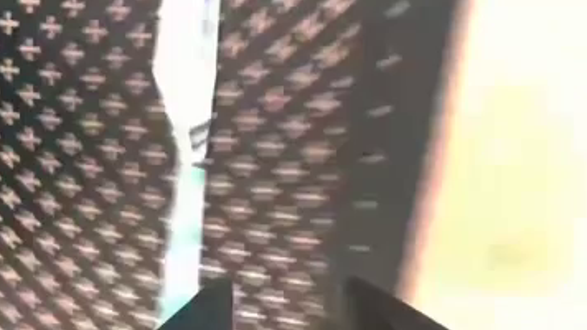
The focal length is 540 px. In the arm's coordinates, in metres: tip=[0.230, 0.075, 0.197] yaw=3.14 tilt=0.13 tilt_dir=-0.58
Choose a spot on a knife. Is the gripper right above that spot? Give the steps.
Knife: at (185, 84)
Going straight down, the gripper lands at: (290, 199)
Offset right in the picture: about -0.035 m
Offset up in the picture: about 0.038 m
Picture right, in the arm's axes = (cos(yaw), sin(yaw)) = (cos(3.14), sin(3.14)) = (-1.000, 0.002)
Picture up, in the arm's axes = (-sin(yaw), cos(yaw)) = (-0.002, -1.000)
Move = offset right * picture right + offset up * picture up = -0.035 * (-1.000, 0.002) + 0.038 * (-0.002, -1.000) = (0.035, -0.038) m
New position = tip + move = (0.230, 0.075) + (0.035, -0.038) = (0.265, 0.037) m
Length of the move = sqrt(0.035^2 + (-0.038)^2) = 0.052 m
Lined up (within 0.02 m)? 0.052 >= 0.02, so no
